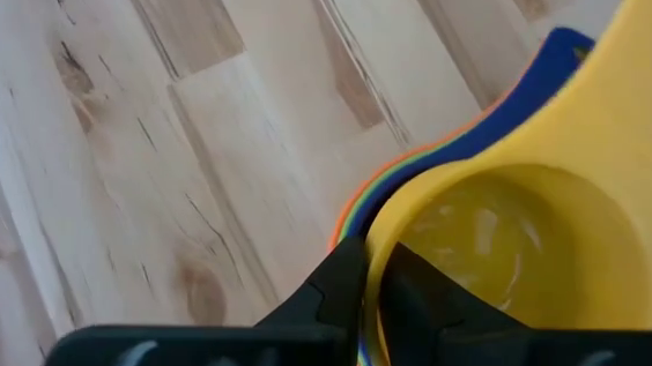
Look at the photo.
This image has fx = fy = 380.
Judge whether point (171,301) lies more than 3 inches away from the camera. Yes or no? Answer: Yes.
Point (548,177) vs point (8,94): is the first one nearer the camera? Yes or no? Answer: Yes.
From this vantage point, how far off is point (267,306)? [inches] Leave out the unit. Answer: 6.5
Which one is more in the foreground, point (520,253) or point (237,240)? Answer: point (520,253)
